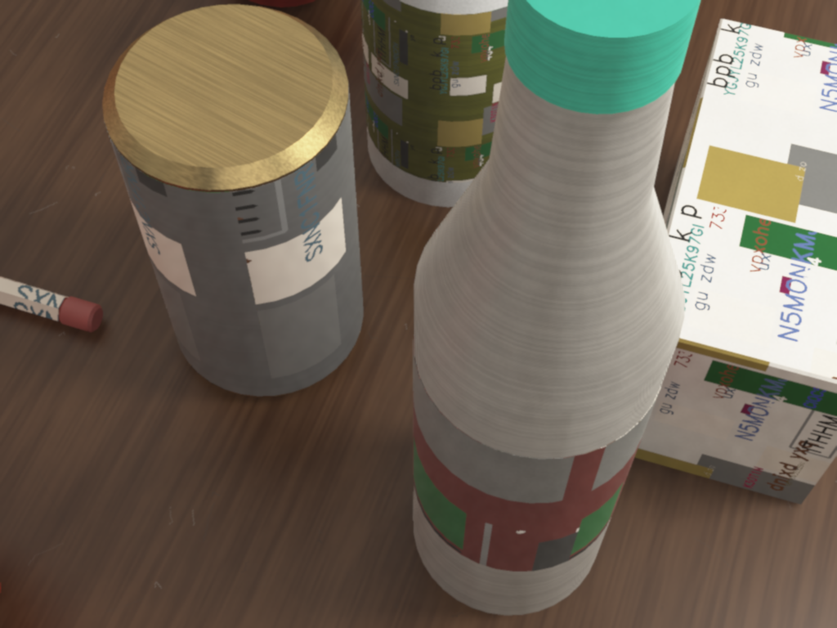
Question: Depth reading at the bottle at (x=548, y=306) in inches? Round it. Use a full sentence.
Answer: Looking through the camera, the bottle at (x=548, y=306) is about 9 in away.

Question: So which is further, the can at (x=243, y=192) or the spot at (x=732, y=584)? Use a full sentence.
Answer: Of the two, the can at (x=243, y=192) and the spot at (x=732, y=584), the farther is the spot at (x=732, y=584).

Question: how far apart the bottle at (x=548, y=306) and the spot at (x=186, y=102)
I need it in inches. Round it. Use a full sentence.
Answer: The bottle at (x=548, y=306) and the spot at (x=186, y=102) are 5 in apart.

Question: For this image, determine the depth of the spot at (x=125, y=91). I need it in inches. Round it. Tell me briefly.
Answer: The depth of the spot at (x=125, y=91) is 12 in.

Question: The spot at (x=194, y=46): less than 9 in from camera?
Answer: No.

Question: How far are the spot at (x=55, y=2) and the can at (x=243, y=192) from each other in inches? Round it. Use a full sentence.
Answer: The real-world distance between the spot at (x=55, y=2) and the can at (x=243, y=192) is approximately 10 in.

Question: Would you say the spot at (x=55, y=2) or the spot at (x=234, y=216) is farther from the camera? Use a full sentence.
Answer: Of the spot at (x=55, y=2) and the spot at (x=234, y=216), the more distant from the viewpoint is the spot at (x=55, y=2).

